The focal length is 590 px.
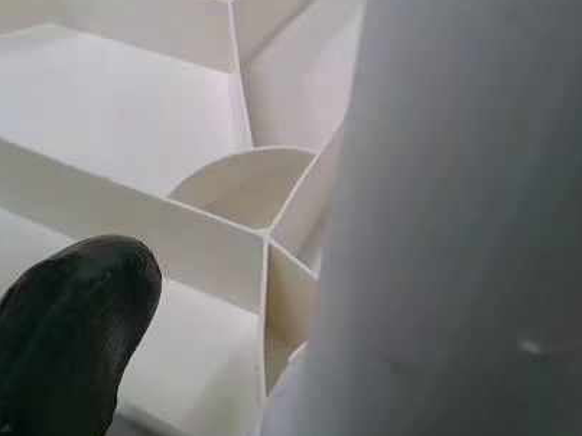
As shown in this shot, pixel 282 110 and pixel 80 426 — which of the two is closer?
pixel 80 426

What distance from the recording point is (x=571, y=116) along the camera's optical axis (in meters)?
0.046

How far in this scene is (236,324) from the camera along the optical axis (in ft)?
0.450

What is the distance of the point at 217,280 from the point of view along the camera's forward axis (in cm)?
14.0

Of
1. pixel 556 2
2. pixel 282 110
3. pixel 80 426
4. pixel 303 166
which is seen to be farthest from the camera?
pixel 282 110

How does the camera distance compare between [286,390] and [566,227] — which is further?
[286,390]

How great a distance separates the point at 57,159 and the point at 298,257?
6.3 cm

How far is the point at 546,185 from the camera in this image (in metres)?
0.050

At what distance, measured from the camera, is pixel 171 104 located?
21.3 centimetres

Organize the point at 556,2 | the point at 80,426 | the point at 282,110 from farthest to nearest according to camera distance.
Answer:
1. the point at 282,110
2. the point at 80,426
3. the point at 556,2

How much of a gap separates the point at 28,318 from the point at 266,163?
0.318 ft

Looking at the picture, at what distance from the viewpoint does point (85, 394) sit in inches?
2.59

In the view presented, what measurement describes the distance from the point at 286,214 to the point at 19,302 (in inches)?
3.01

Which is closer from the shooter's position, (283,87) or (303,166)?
(303,166)

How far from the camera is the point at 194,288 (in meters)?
0.144

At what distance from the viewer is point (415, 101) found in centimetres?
5.2

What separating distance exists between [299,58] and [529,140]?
20.2 centimetres

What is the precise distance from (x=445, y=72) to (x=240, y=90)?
0.158m

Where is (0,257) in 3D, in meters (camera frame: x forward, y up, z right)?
(0.150, -0.010, -0.076)

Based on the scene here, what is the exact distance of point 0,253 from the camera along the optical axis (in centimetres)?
15.1

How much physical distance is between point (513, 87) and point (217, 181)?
112mm

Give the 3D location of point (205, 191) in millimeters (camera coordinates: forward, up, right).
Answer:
(151, 7, -22)

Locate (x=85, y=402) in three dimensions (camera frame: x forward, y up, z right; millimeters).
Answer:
(66, -21, -23)
